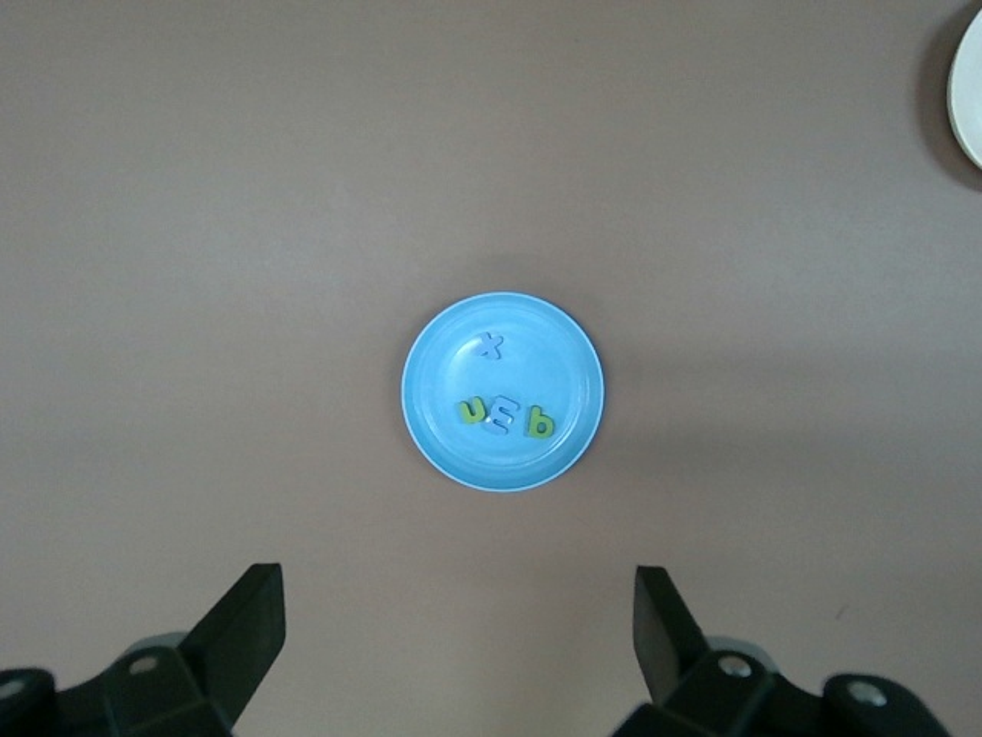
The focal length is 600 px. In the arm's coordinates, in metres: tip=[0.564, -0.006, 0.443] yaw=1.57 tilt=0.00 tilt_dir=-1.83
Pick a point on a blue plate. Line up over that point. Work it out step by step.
Blue plate: pixel (502, 376)
Going straight down, the gripper lands at: (487, 398)
Error right in the image ≈ 0.016 m
Error up in the image ≈ 0.022 m
Image right, in the arm's axes = (cos(yaw), sin(yaw)) = (cos(1.57), sin(1.57)) = (0.001, 1.000)
Image up, in the arm's axes = (-sin(yaw), cos(yaw)) = (-1.000, 0.001)
Move = error right × image right + error up × image up = 0.016 × (0.001, 1.000) + 0.022 × (-1.000, 0.001) = (-0.022, 0.016) m
Goal = tip + move = (0.564, -0.006) + (-0.022, 0.016) = (0.542, 0.010) m
Length of the move = √((-0.022)² + 0.016²) = 0.027 m
Lined up already (within 0.02 m)? 0.027 ≥ 0.02, so no
